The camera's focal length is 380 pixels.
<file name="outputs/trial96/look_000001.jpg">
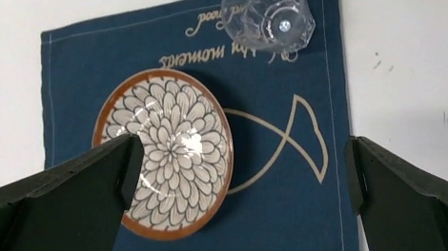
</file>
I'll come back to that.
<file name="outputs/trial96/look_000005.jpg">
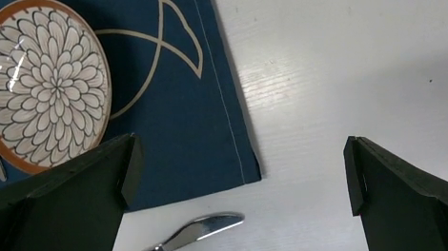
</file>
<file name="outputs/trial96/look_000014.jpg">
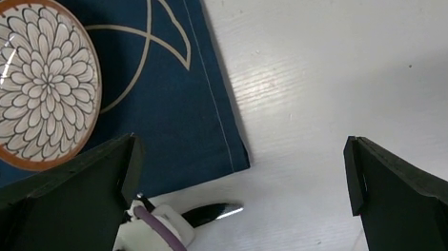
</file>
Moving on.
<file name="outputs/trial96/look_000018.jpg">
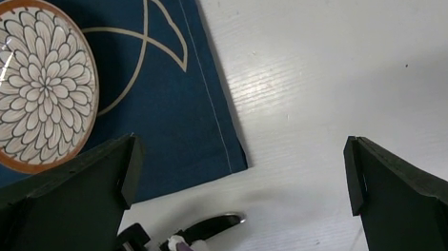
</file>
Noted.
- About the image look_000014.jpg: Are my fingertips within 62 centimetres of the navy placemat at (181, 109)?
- yep
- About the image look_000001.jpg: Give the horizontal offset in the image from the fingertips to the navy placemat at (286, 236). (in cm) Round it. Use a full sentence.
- The left-right offset of the navy placemat at (286, 236) with respect to the end effector is 4 centimetres right.
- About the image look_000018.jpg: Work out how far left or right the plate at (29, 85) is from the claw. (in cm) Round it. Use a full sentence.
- The left/right displacement of the plate at (29, 85) relative to the tool tip is 28 centimetres left.
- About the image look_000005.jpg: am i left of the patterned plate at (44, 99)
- nope
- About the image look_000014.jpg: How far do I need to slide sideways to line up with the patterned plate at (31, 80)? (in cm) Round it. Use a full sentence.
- The lateral move that lines the hand up with the patterned plate at (31, 80) is 28 centimetres left.
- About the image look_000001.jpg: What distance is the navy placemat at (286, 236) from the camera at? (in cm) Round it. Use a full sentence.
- The z-distance from the camera to the navy placemat at (286, 236) is 42 centimetres.
